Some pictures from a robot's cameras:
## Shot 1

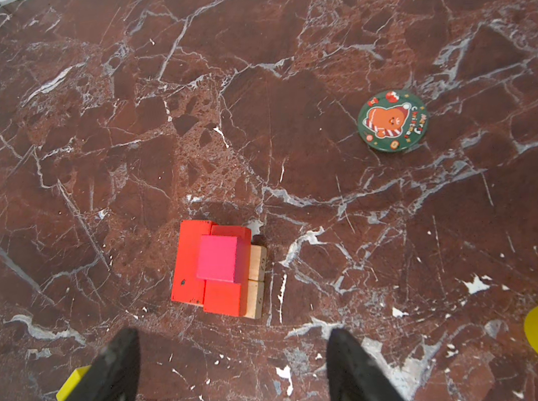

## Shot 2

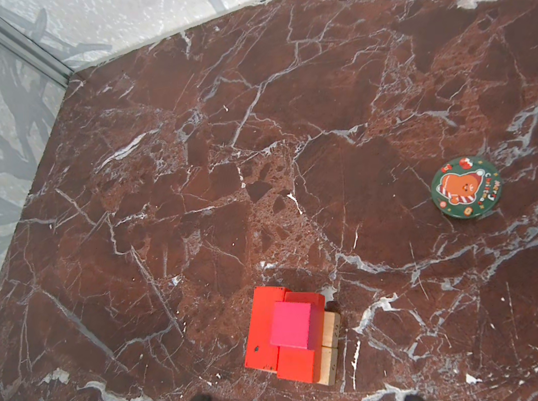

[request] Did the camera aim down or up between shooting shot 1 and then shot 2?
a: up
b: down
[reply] a
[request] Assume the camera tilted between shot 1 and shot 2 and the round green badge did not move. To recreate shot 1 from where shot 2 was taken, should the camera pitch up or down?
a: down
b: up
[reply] a
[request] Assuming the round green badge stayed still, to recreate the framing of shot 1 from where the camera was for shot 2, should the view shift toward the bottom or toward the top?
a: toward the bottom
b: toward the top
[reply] a
